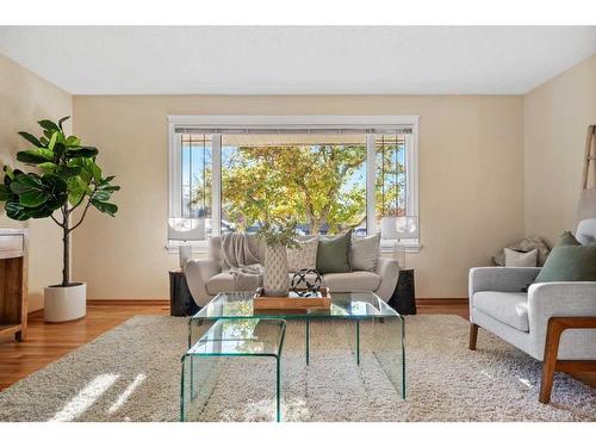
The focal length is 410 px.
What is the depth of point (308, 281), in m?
2.83
